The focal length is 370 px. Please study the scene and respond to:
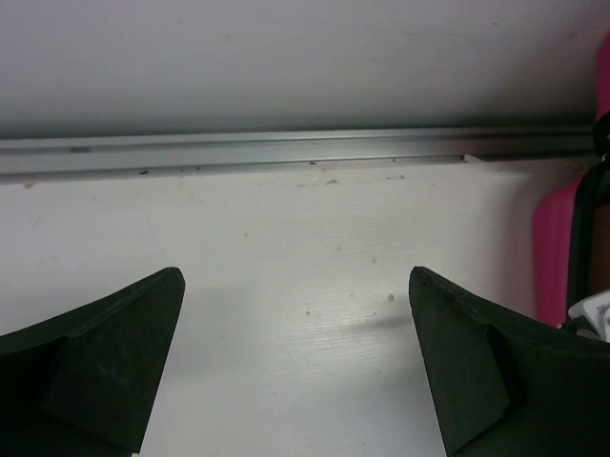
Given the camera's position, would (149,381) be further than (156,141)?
No

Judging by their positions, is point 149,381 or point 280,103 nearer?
point 149,381

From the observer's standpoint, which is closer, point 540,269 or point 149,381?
point 149,381

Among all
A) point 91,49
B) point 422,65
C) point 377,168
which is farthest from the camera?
point 377,168

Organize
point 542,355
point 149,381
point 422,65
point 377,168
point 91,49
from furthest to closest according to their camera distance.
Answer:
point 377,168
point 422,65
point 91,49
point 149,381
point 542,355

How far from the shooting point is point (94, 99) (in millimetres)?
377

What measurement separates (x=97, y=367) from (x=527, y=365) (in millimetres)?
95

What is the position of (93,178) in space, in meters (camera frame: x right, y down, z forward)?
(-0.234, -0.060, 0.404)

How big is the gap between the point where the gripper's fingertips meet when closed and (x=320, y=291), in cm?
26.5

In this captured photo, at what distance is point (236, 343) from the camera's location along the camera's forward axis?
38.2 centimetres

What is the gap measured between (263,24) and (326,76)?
0.10 meters

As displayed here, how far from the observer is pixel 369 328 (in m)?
0.41

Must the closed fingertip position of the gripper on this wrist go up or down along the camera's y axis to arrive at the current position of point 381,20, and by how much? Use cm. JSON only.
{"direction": "up", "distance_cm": 20.6}

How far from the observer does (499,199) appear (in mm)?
478

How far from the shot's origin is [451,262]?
1.461 ft

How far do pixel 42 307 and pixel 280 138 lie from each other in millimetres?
311

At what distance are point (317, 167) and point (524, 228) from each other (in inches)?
10.93

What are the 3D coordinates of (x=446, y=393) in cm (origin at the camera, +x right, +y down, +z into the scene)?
(4.1, 4.7, 10.9)

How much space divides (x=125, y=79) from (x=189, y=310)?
0.24 metres

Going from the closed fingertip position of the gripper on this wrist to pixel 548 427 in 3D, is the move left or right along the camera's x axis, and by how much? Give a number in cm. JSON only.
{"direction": "right", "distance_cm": 4.9}

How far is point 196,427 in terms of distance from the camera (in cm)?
35.8

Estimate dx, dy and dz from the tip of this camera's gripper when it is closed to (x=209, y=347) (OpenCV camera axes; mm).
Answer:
(-94, 100, 227)

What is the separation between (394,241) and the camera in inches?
17.28

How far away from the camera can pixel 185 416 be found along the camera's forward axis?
0.36m

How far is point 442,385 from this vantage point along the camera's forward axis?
11.2cm

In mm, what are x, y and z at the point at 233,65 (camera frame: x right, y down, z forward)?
(-71, -164, 359)

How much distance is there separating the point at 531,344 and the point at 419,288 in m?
0.06
